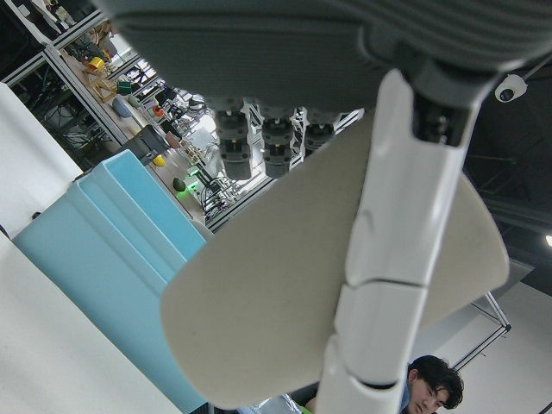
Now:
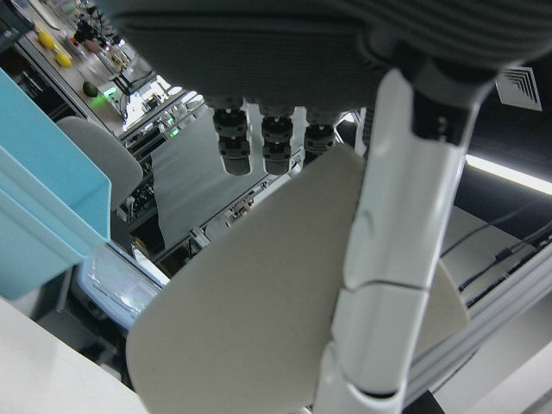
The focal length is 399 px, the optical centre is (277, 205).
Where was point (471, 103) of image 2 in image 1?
on the gripper
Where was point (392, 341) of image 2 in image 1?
moved
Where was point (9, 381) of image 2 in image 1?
out of view
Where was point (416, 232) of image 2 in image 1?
moved
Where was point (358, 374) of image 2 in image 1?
moved
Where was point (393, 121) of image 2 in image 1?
on the gripper
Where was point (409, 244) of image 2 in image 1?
moved
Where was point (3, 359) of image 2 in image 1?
out of view
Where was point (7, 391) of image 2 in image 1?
out of view
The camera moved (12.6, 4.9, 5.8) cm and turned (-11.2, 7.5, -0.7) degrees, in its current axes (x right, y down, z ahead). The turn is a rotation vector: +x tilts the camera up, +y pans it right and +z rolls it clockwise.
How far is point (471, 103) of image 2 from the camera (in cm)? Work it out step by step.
Match in image 1: it moves with the camera, so can't triangulate
Estimated depth ≈ 7.1 cm
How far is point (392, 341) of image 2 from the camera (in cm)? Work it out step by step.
Match in image 1: it moved, so can't triangulate
Estimated depth ≈ 8.3 cm
